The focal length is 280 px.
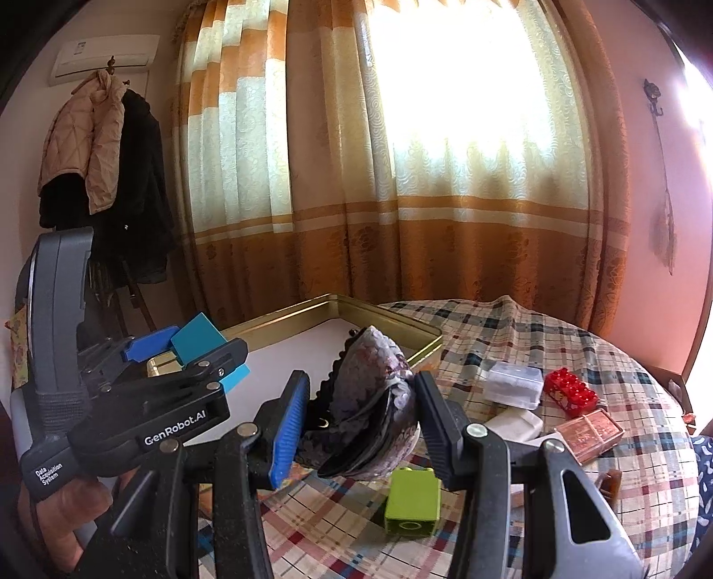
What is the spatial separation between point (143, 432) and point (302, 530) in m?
0.126

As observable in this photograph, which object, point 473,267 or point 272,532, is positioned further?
point 473,267

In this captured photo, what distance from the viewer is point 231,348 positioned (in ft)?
0.526

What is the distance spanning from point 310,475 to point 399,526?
85 mm

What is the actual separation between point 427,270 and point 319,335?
1.469 feet

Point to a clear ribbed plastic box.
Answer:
(512, 383)

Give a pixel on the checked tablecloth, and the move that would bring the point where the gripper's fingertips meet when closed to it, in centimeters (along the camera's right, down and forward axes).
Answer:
(512,334), offset (21.3, 0.2, 21.1)

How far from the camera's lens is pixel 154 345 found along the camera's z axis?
6.77 inches

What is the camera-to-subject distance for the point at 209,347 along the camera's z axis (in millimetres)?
176

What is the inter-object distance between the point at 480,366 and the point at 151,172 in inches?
56.40

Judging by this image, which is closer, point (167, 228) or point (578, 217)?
point (578, 217)

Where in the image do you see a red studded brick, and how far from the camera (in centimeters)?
[570,392], 19.9 centimeters

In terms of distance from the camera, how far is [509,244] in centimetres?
57.5

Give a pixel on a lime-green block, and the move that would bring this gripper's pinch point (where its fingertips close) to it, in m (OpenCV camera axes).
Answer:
[412,501], offset (0.030, 0.078, 0.001)

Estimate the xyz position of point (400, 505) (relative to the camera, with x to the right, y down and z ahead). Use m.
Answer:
(0.024, 0.116, 0.128)

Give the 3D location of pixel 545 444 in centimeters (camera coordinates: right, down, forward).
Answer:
(5.8, 4.3, 6.3)

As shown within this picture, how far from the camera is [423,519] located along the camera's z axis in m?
0.117

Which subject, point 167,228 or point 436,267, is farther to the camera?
point 167,228

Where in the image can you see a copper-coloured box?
(588, 434)

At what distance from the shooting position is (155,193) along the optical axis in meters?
0.917

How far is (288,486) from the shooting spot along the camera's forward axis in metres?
0.172

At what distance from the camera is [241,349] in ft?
0.557
